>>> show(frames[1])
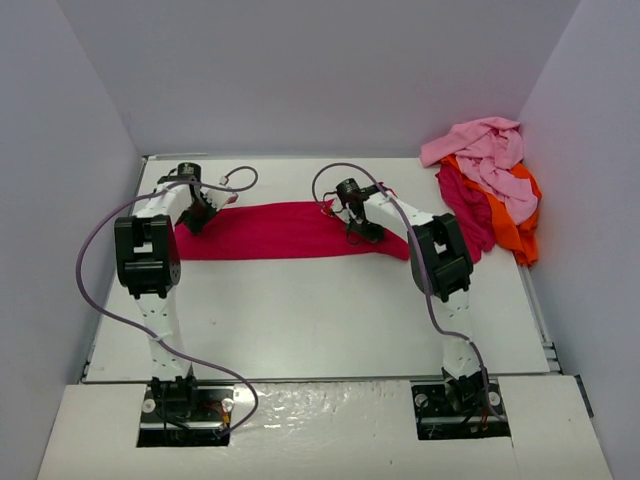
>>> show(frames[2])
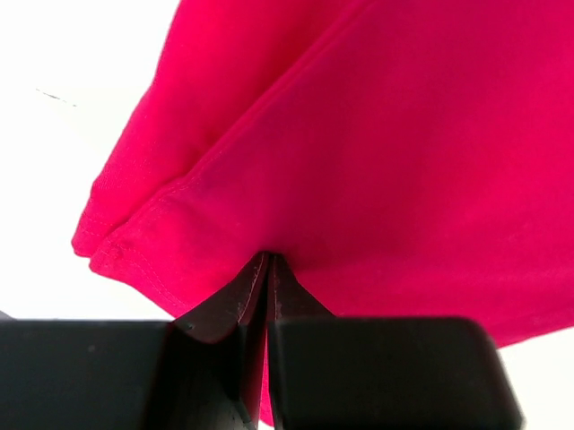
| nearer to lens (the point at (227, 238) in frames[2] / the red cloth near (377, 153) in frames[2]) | the red cloth near (377, 153) in frames[2] |
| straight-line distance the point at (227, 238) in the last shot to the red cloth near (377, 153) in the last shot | 6.3 cm |
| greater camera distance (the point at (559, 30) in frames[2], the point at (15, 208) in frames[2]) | the point at (15, 208) in frames[2] |
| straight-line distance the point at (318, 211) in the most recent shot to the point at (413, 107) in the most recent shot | 4.5 cm |
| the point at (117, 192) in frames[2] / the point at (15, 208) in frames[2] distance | 7.3 cm |
